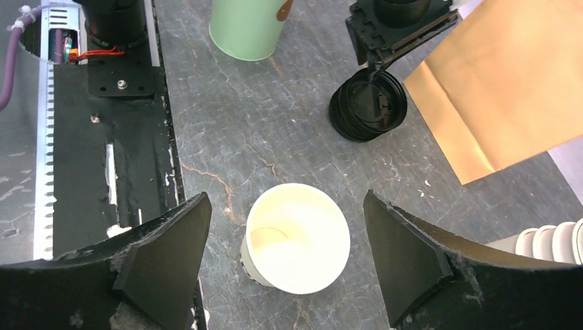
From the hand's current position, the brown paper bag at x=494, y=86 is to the right.
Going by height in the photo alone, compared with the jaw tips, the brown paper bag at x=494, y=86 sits higher.
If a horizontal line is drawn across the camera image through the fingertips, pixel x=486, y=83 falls above it.
